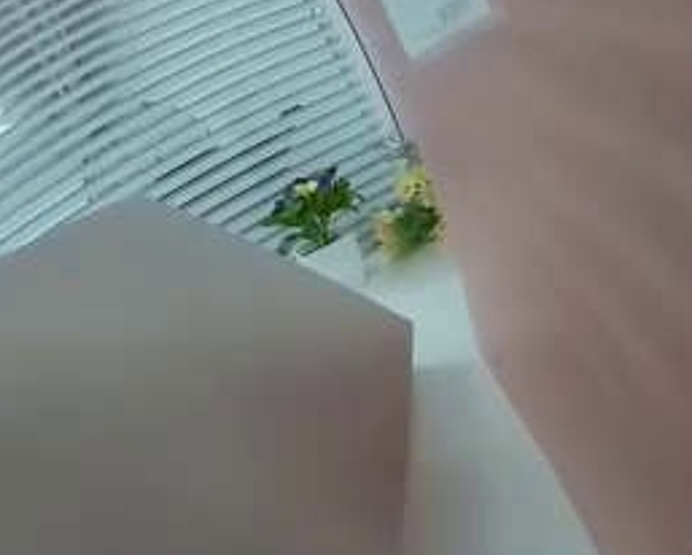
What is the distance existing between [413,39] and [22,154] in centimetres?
48.3

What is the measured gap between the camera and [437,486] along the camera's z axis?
21.4 centimetres

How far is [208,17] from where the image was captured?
0.515 meters

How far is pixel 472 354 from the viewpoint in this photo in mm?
317

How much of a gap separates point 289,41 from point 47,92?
33.6cm

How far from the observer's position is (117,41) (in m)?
0.459

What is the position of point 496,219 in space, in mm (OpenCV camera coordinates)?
(66, -26, 187)

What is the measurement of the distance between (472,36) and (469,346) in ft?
0.788

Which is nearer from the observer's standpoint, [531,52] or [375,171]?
[531,52]

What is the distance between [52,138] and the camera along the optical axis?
42.9 cm

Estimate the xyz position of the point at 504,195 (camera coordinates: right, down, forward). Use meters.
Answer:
(0.062, -0.033, 0.167)

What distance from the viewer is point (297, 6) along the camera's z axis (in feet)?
1.886

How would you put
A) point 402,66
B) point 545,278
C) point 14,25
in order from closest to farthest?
point 545,278 → point 402,66 → point 14,25

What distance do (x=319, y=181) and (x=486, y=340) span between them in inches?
10.65

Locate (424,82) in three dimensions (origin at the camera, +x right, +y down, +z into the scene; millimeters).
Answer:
(39, -92, 198)

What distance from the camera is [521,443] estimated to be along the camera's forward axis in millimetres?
224

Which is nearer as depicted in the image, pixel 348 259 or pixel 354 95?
pixel 348 259

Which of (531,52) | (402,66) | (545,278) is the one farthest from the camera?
(402,66)

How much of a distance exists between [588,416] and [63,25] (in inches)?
25.15

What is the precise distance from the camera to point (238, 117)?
0.545 meters

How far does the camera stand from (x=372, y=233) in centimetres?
58.4

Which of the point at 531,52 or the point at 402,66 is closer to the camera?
the point at 531,52

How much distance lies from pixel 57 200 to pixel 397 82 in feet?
1.417
